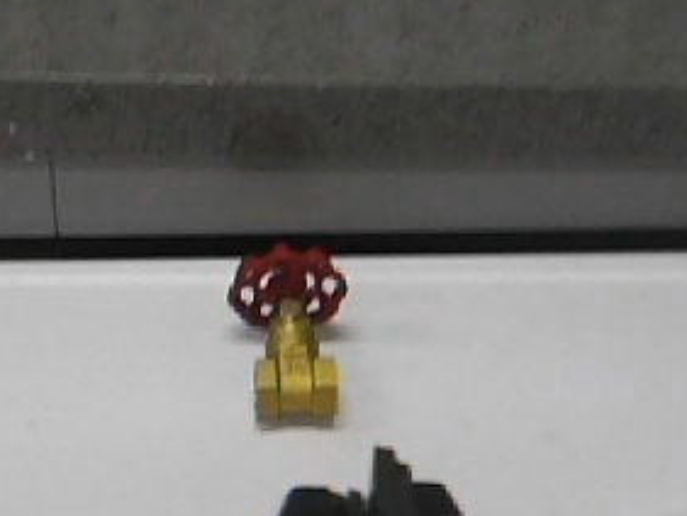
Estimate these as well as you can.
Question: Would you say point x=524, y=470 sits under 10 inches away from the camera? Reply YES or NO.
Answer: NO

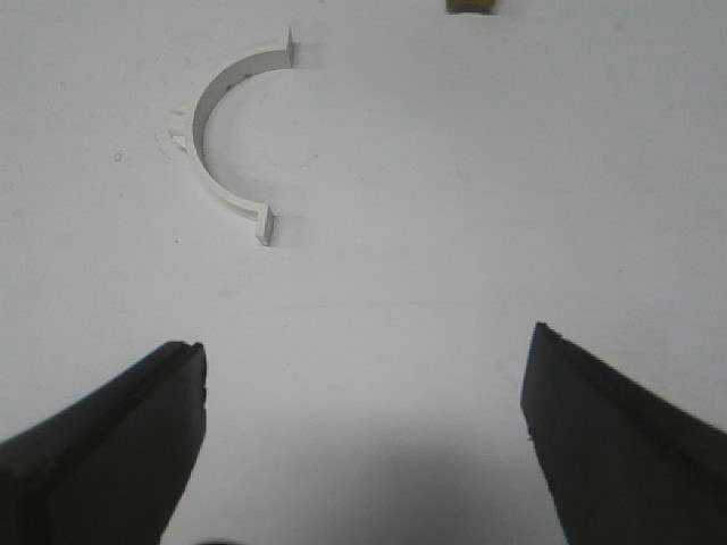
Question: Would you say point x=609, y=455 sits under 2.2 inches away from the camera? Reply YES or NO.
Answer: NO

